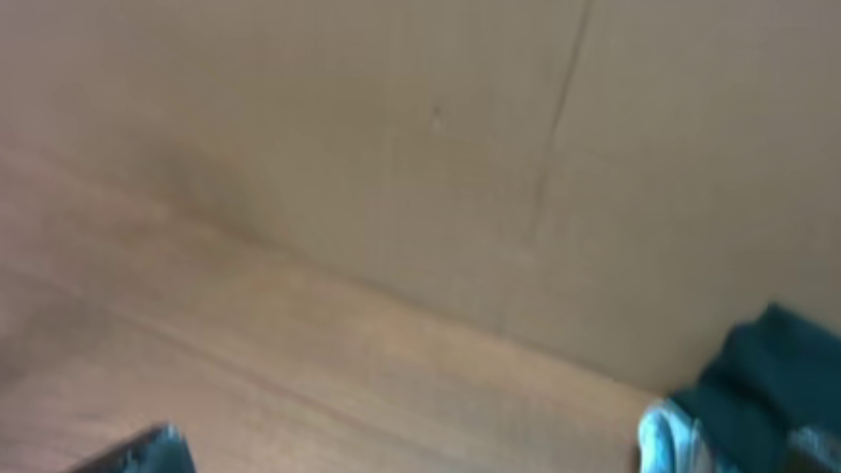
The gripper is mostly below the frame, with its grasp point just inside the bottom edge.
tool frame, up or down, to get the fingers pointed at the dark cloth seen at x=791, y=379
Down
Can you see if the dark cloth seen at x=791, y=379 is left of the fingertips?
No
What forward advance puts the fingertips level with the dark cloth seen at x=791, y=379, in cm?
About 23.4 centimeters
